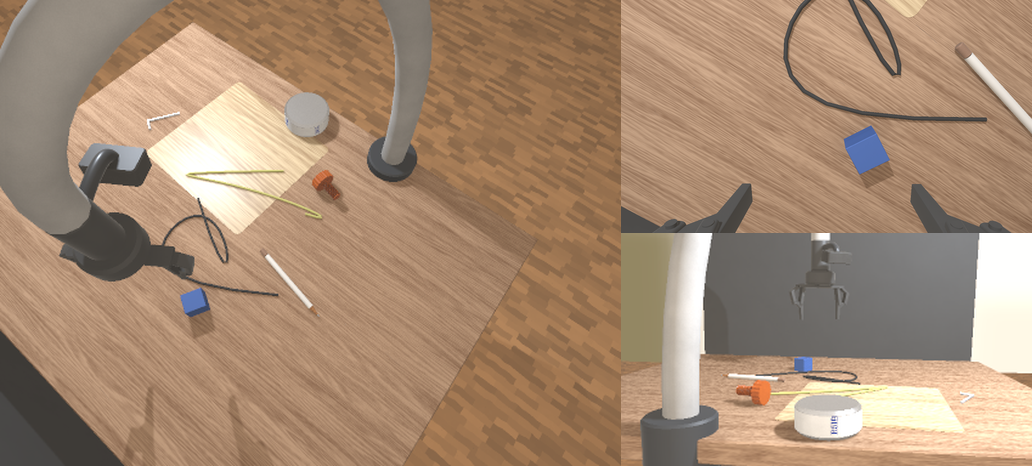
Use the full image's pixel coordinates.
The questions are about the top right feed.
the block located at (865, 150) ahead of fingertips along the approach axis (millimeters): 91
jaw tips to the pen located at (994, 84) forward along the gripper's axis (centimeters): 11.4
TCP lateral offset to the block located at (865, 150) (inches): 1.3 right
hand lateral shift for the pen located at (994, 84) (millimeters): 157 right
